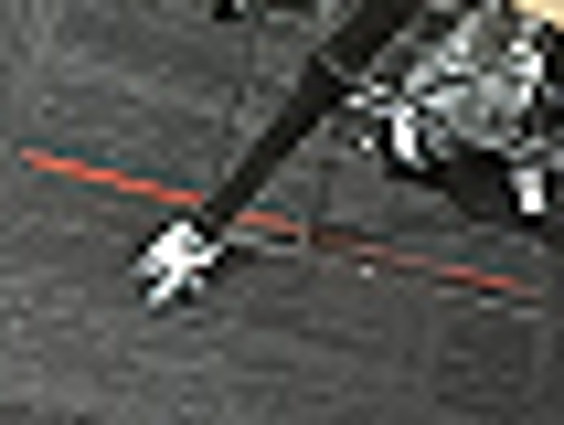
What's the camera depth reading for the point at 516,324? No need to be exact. ~1.18m
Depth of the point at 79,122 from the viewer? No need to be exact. ~1.11m
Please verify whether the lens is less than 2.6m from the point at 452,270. Yes
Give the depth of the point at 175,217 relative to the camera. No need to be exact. ~1.11m
